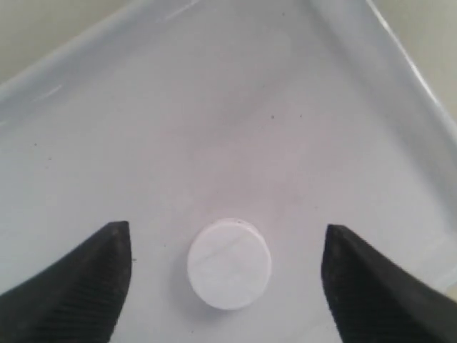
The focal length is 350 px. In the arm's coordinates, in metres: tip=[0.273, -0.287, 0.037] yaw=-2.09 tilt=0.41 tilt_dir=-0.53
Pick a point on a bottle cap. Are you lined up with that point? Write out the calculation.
Bottle cap: at (229, 263)
Going straight down, the gripper lands at: (229, 229)
Gap right in the picture ≈ 0.000 m
Gap up in the picture ≈ -0.015 m
Picture right, in the arm's axes = (cos(yaw), sin(yaw)) = (cos(-2.09), sin(-2.09)) = (-0.496, -0.868)
Picture up, in the arm's axes = (-sin(yaw), cos(yaw)) = (0.868, -0.496)
Move = gap right × picture right + gap up × picture up = 0.000 × (-0.496, -0.868) + (-0.015) × (0.868, -0.496) = (-0.013, 0.007) m
New position = tip + move = (0.273, -0.287) + (-0.013, 0.007) = (0.260, -0.280) m
Length of the move = √((-0.013)² + 0.007²) = 0.015 m
Lined up (within 0.02 m)? 0.015 < 0.02, so yes
